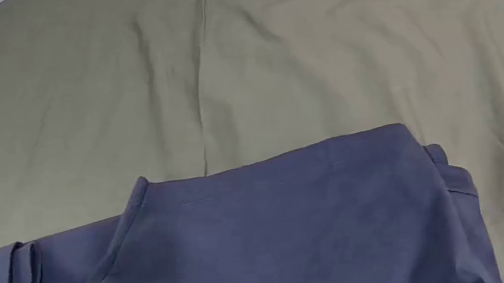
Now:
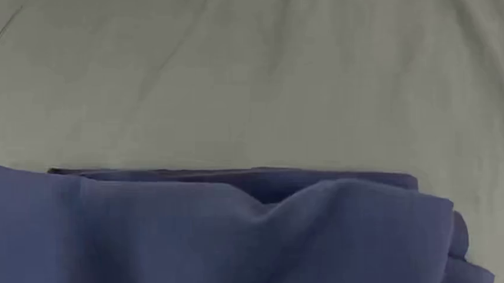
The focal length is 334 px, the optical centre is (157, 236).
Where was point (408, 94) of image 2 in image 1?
[97, 157]
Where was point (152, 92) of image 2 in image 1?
out of view
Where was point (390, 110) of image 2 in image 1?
[83, 173]
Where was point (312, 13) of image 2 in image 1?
[57, 122]
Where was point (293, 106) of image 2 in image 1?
[34, 191]
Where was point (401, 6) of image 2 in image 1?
[114, 92]
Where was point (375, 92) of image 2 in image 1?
[78, 165]
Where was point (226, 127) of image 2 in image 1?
[4, 214]
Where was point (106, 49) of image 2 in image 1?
out of view
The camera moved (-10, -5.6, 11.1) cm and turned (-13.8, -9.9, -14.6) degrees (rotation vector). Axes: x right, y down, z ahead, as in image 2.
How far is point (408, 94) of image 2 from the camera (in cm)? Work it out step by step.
In image 1: (97, 157)
Lens distortion: too large to triangulate
Depth ≈ 12.0 cm
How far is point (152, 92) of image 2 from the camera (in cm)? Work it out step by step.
In image 1: out of view, so can't triangulate
Depth ≈ 18.0 cm
